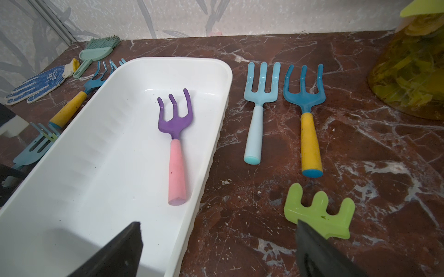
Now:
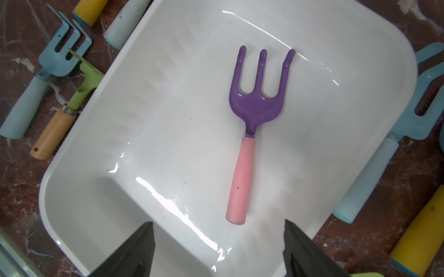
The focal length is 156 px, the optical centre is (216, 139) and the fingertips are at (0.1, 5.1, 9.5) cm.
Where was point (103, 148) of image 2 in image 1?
[55, 197]
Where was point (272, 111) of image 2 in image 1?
[187, 122]
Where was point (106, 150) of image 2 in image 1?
[58, 199]
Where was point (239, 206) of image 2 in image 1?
[176, 185]
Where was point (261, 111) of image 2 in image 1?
[180, 124]
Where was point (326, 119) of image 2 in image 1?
[219, 113]
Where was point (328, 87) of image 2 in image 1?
[216, 100]
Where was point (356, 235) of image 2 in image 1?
[276, 172]
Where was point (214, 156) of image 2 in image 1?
[155, 166]
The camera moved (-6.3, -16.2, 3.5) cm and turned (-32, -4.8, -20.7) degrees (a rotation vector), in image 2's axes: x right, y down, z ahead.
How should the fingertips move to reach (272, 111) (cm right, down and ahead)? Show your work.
Same point in image 1: (187, 122)
Lens distortion: small
Without the rotation = (187, 122) rotated by (32, 4.8, 20.7) degrees = (223, 9)
Disparity in y = 9 − 111 = -102 px
Pixels from centre = 9 − 139 = -130 px
Depth = (focal length × move down − pixels from centre × move ahead) ÷ disparity = (156 × (-16.2) − (-130) × 3.5) ÷ (-102) = (-2527.2 − (-455)) ÷ (-102) = -2072.2 ÷ (-102) = 20.3 cm
Right of the camera ≈ 7.3 cm
Down from the camera ≈ -3.4 cm
From the fingertips = (right, down, depth) − fingertips = (7.3, -3.4, 20.3) − (0.1, 5.1, 9.5) = (7.2, -8.5, 10.8) cm
Between the fingers? no
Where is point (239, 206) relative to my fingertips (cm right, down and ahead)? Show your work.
Same point in image 1: (176, 185)
Lens distortion: small
Without the rotation = (176, 185) rotated by (32, 4.8, 20.7) degrees = (192, 82)
Disparity in y = 82 − 206 = -124 px
Pixels from centre = 82 − 139 = -57 px
Depth = (focal length × move down − pixels from centre × move ahead) ÷ disparity = (156 × (-16.2) − (-57) × 3.5) ÷ (-124) = (-2527.2 − (-199.5)) ÷ (-124) = -2327.7 ÷ (-124) = 18.8 cm
Right of the camera ≈ 2.8 cm
Down from the camera ≈ 7.6 cm
From the fingertips = (right, down, depth) − fingertips = (2.8, 7.6, 18.8) − (0.1, 5.1, 9.5) = (2.7, 2.5, 9.3) cm
Between the fingers? no
